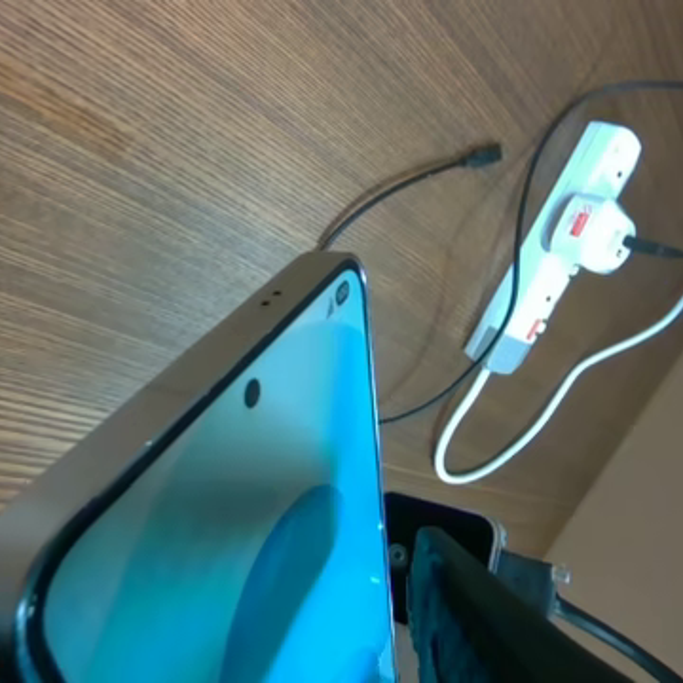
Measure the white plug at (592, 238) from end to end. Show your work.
Actual size ~ 4.8 cm
Edges: (583, 266), (605, 199)
Apparent size = sqrt((605 - 583)**2 + (266 - 199)**2) = 71 px
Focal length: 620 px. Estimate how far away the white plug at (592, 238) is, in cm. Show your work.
Depth = focal length * actual size / apparent size = 620 * 4.8 / 71 = 41.9 cm
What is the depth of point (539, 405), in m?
0.614
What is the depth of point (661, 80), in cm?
48.7
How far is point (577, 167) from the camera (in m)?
0.457
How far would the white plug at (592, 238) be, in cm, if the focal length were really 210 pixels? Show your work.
Depth = focal length * actual size / apparent size = 210 * 4.8 / 71 = 14.2 cm
